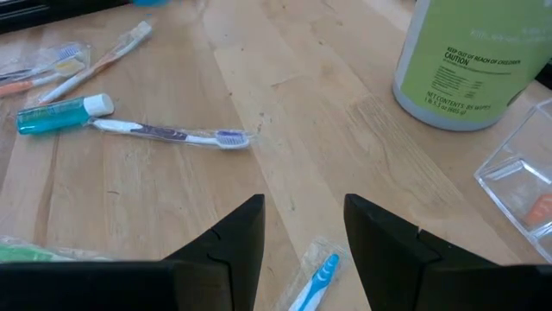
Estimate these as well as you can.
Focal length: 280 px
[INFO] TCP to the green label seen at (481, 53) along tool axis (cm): 11
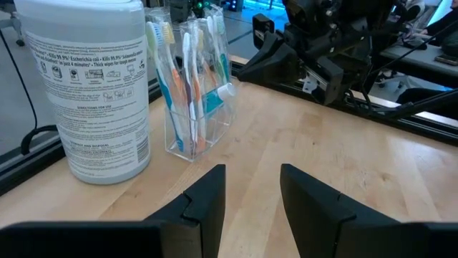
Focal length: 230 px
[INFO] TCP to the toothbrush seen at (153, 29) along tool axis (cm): 18
